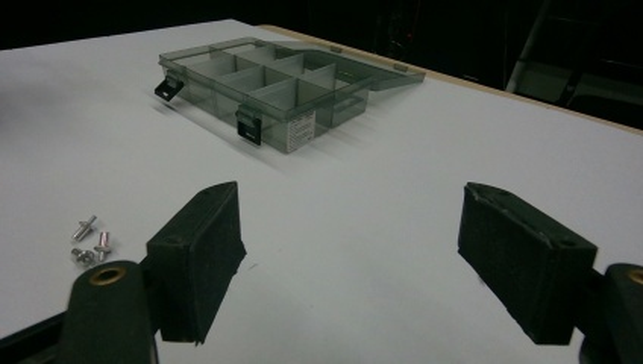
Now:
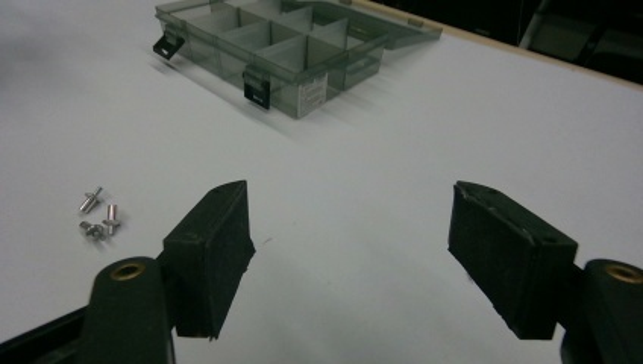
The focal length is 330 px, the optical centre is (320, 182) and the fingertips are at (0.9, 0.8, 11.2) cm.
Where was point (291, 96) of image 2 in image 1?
[282, 132]
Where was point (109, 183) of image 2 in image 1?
[103, 214]
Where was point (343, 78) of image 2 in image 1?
[331, 116]
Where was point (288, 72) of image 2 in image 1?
[279, 110]
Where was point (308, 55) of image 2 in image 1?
[298, 96]
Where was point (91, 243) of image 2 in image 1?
[81, 269]
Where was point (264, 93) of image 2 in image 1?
[256, 129]
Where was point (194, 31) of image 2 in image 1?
[193, 75]
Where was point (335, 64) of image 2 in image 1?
[323, 103]
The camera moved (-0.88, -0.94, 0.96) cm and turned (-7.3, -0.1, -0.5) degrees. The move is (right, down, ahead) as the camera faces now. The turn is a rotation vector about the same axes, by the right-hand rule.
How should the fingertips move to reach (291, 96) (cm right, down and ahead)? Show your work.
Same point in image 1: (282, 132)
Lens distortion: small
With the camera's turn undone = (282, 132) rotated by (7.3, 0.1, 0.5) degrees = (282, 88)
Disparity in x = 282 - 291 = -9 px, too small to triangulate
Estimated depth: about 25.6 cm
Right of the camera = (x - centre x) * depth / focal length = (291 - 320) * 25.6 / 330 = -2.2 cm
Down from the camera = (y - centre y) * depth / focal length = (96 - 182) * 25.6 / 330 = -6.7 cm
From the fingertips = (right, down, depth) - fingertips = (-2.2, -6.7, 25.6) - (0.9, 0.8, 11.2) = (-3.1, -7.5, 14.4) cm
Between the fingers? no
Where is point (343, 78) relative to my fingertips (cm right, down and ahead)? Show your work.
Same point in image 1: (331, 116)
Lens distortion: small
With the camera's turn undone = (331, 116) rotated by (7.3, 0.1, 0.5) degrees = (333, 71)
Disparity in x = 333 - 343 = -10 px
Pixels from centre = 333 - 320 = 13 px
Depth = (focal length * move right - pixels from centre * move ahead) / disparity = (330 * (-0.88) - 13 * 0.96) / (-10) = (-290.4 - 12.48) / (-10) = -302.88 / (-10) = 30.3 cm
Right of the camera = (x - centre x) * depth / focal length = (343 - 320) * 30.3 / 330 = 2.1 cm
Down from the camera = (y - centre y) * depth / focal length = (78 - 182) * 30.3 / 330 = -9.5 cm
From the fingertips = (right, down, depth) - fingertips = (2.1, -9.5, 30.3) - (0.9, 0.8, 11.2) = (1.2, -10.3, 19.1) cm
Between the fingers? no
